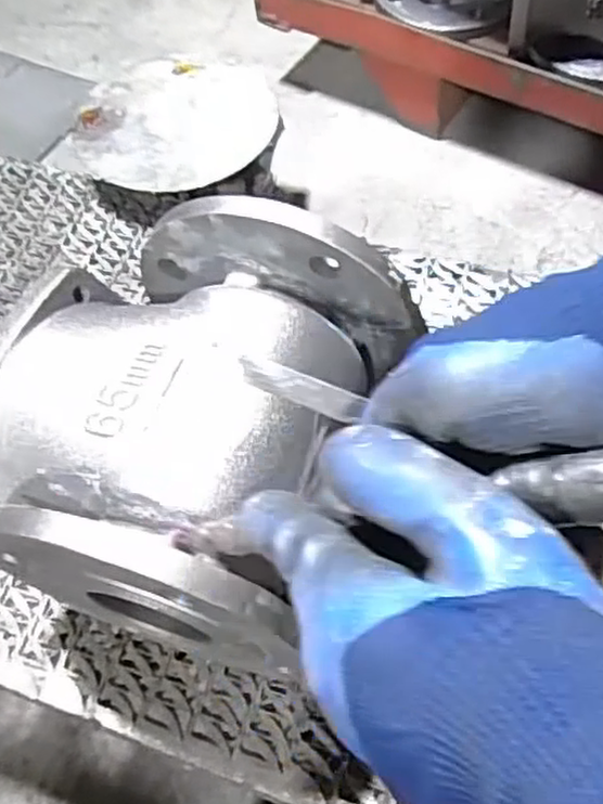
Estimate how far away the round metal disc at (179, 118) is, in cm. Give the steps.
Edge pixels: (77, 118), (277, 135)
True size ~ 17.0 cm
Size in pixels = sqrt((277 - 77)**2 + (135 - 118)**2) = 201 px
Focal length ~ 760 px
Depth = focal length * true size / size in pixels = 760 * 17.0 / 201 = 64.3 cm
